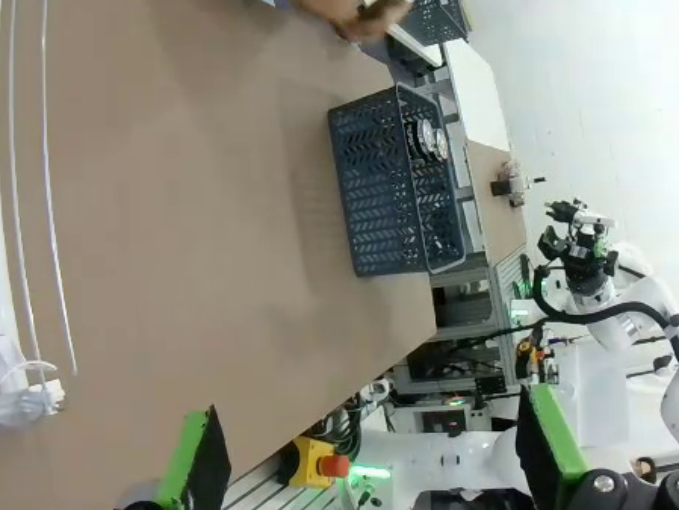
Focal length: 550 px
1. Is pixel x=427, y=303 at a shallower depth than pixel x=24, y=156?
No.
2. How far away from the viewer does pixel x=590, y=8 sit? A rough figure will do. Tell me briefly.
Maybe 354 cm.
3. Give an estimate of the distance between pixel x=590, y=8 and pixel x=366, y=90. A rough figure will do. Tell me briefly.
Approximately 347 cm.
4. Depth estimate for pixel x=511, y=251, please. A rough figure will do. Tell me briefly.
283 cm, roughly.
